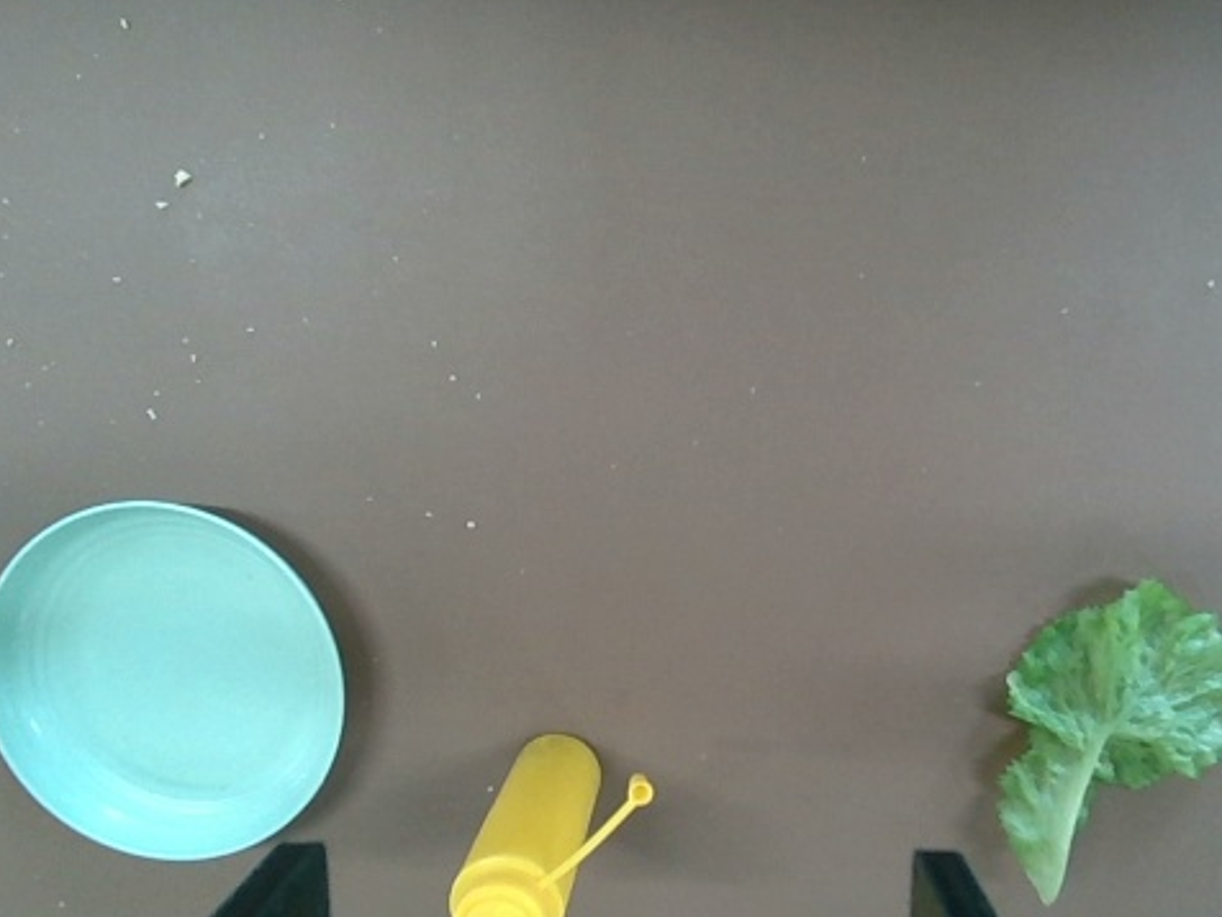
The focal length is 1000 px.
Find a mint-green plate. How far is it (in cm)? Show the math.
Pixel: (155, 658)
Edge pixels: (26, 545), (293, 812)
Size in the image = √((293 − 26)² + (812 − 545)²) = 378 px
True size ≈ 19.7 cm
Depth = focal length × true size ÷ size in the image = 1000 × 19.7 ÷ 378 = 52.1 cm
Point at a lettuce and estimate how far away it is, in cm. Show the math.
Pixel: (1125, 687)
Edge pixels: (998, 806), (1217, 623)
Size in the image = √((1217 − 998)² + (806 − 623)²) = 285 px
True size ≈ 14.8 cm
Depth = focal length × true size ÷ size in the image = 1000 × 14.8 ÷ 285 = 51.9 cm
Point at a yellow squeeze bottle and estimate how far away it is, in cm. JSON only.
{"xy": [514, 884], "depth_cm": 40.4}
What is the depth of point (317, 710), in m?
0.536
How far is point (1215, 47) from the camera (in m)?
0.473
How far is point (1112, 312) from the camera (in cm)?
49.5
